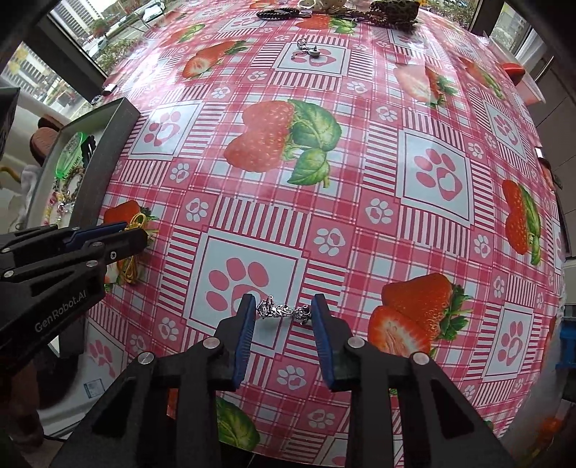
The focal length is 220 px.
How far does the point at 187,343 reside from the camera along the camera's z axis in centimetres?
14.4

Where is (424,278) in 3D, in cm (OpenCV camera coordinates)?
(9.8, 2.2, 12.8)

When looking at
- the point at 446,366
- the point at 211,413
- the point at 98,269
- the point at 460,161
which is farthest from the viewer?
the point at 460,161

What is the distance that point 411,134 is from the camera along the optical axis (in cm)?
14.7

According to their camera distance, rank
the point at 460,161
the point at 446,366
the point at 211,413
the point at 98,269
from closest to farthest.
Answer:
the point at 211,413, the point at 98,269, the point at 446,366, the point at 460,161

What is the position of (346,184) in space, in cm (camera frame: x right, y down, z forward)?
(4.5, -4.3, 14.6)

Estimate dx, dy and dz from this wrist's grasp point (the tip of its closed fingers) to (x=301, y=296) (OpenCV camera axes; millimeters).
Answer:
(11, -4, 10)

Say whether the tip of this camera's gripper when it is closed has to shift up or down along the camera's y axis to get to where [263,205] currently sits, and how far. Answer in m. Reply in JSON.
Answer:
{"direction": "up", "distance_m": 0.065}

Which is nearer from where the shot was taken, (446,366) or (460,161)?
(446,366)

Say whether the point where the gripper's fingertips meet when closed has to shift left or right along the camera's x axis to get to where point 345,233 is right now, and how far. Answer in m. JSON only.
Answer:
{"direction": "right", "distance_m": 0.040}

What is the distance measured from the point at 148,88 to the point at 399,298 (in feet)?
1.211

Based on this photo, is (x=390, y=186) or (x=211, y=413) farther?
(x=390, y=186)

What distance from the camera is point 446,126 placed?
5.66 inches

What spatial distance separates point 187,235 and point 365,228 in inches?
5.01

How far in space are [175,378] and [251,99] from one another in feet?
0.699

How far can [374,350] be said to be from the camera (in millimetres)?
72

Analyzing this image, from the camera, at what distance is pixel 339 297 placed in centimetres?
13.6

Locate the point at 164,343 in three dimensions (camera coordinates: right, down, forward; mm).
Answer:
(-93, 77, 146)

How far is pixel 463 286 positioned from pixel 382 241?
7.9cm

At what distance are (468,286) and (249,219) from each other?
0.569 feet

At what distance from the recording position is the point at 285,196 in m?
0.150

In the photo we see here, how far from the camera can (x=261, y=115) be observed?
0.166 m

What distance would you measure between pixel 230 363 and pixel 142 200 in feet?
0.542

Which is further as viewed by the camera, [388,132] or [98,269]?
[388,132]

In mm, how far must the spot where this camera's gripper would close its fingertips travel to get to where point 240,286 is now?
35

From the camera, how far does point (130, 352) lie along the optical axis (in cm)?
14.7

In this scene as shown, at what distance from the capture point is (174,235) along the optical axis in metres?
0.157
